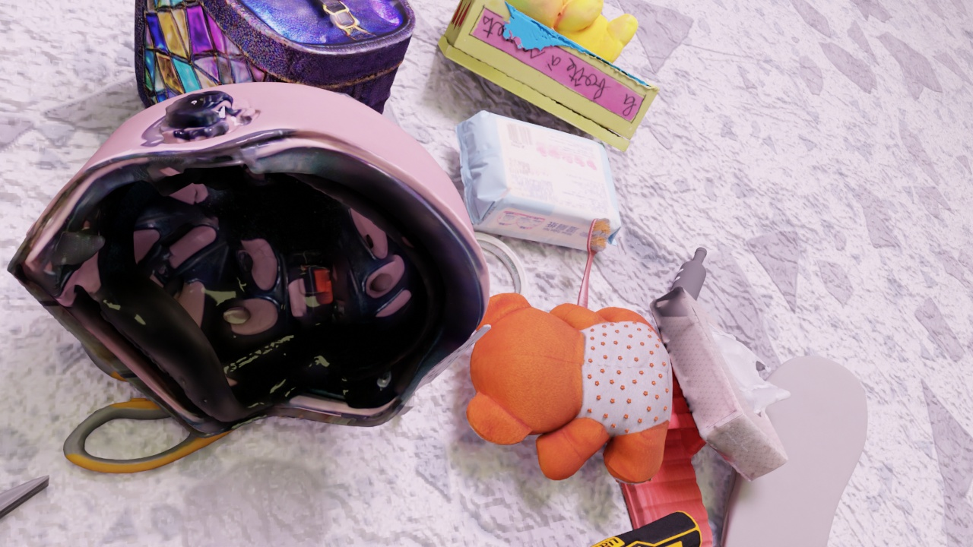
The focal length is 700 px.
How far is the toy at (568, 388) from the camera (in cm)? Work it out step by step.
Edges: (468, 402), (673, 402)
Actual size ≈ 17.1 cm
Apparent size = 673 − 468 = 205 px
Distance from the camera = focal length × actual size ÷ apparent size = 700 × 17.1 ÷ 205 = 58.4 cm
